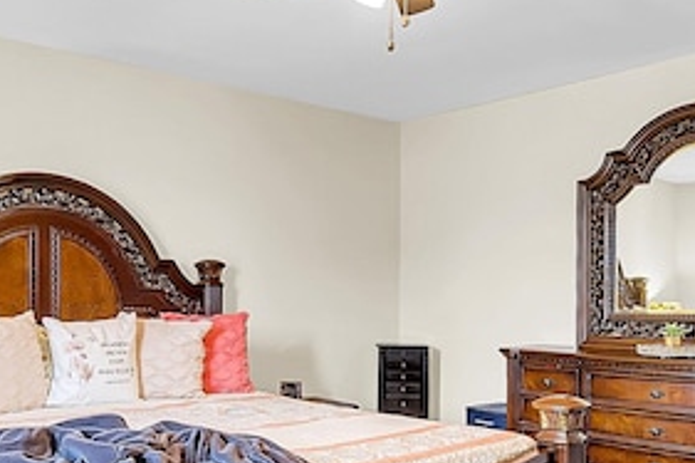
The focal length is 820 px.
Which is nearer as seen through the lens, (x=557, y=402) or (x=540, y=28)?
(x=557, y=402)

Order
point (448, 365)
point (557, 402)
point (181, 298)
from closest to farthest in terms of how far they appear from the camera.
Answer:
1. point (557, 402)
2. point (181, 298)
3. point (448, 365)

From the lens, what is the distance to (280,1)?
11.9ft

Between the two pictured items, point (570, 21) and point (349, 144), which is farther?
point (349, 144)

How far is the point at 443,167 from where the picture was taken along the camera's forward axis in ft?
18.9

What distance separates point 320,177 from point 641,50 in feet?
6.90

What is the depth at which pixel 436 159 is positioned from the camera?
5.81 meters

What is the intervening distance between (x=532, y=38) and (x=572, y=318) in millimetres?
1703

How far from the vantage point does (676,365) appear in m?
4.04

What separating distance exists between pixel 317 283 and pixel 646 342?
204 cm

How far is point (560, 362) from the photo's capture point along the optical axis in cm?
444

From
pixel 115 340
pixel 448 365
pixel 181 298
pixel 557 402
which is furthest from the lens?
pixel 448 365

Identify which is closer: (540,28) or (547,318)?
(540,28)

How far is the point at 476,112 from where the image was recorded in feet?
18.3

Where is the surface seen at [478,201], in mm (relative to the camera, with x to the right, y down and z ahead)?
(846, -191, 5511)

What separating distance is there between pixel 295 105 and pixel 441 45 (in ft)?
4.59

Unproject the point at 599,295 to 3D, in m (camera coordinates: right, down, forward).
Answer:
(1.41, 0.37, 4.77)

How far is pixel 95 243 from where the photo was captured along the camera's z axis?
419 cm

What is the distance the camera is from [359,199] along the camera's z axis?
579 cm

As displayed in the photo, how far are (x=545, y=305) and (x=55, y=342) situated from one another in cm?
294

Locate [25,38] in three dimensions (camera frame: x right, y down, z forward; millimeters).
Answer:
(-1639, -979, 4045)

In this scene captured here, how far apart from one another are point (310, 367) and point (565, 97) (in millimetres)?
2310

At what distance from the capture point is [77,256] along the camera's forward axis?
4108mm
